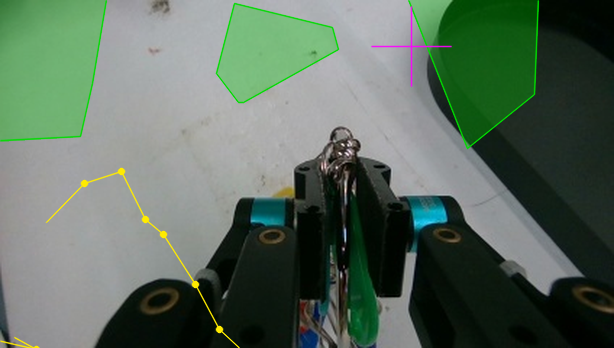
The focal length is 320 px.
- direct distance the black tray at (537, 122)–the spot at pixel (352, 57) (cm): 14.2
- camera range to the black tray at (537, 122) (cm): 22.0
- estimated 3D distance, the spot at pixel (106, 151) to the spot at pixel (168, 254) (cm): 9.7
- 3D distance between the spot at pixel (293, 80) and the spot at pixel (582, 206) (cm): 21.2
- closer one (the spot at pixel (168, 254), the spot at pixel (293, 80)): spot at pixel (168, 254)
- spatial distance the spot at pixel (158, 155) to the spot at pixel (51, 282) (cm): 10.1
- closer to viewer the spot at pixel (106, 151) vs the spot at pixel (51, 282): spot at pixel (51, 282)
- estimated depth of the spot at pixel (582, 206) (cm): 19.5
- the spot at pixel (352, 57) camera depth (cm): 25.3
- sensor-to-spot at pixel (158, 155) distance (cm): 22.7
